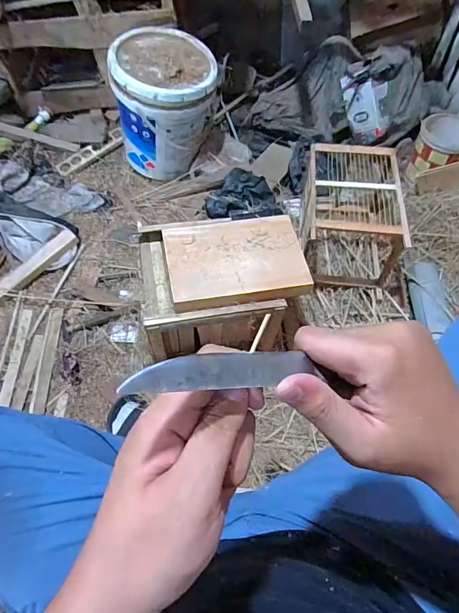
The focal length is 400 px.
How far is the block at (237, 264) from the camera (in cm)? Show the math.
Edge pixels: (167, 271), (302, 252)
Physical size ≈ 29.1 cm
Size in pixels = √((302 - 167)² + (271 - 252)²) = 136 px
Distance from the camera = focal length · physical size / size in pixels = 400 · 29.1 / 136 = 85.6 cm
